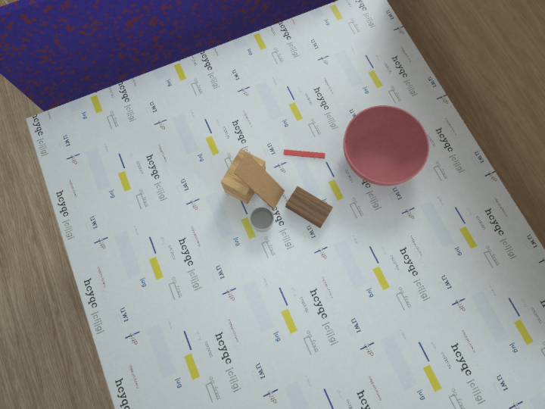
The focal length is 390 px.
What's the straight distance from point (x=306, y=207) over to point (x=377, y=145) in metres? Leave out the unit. 0.203
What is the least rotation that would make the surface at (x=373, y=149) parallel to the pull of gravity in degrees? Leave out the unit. 90
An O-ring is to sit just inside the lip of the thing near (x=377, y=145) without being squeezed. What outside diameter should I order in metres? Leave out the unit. 0.153
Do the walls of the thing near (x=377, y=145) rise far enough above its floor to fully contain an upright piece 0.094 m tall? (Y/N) N
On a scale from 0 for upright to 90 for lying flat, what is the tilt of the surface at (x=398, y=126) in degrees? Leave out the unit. 30
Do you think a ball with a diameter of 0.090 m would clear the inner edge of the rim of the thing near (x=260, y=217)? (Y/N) N
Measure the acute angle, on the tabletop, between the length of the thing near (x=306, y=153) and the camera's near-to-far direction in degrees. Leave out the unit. 84
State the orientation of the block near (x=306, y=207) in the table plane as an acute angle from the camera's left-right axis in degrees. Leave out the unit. 32
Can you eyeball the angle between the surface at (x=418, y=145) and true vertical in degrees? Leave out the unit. 22
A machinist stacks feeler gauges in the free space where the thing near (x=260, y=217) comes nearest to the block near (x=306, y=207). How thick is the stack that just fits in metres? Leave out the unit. 0.031
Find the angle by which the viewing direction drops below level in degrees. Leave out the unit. 75
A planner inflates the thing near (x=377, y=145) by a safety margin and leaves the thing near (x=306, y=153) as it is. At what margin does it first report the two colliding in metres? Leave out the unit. 0.046
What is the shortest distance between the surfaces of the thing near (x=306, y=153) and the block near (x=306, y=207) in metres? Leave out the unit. 0.071
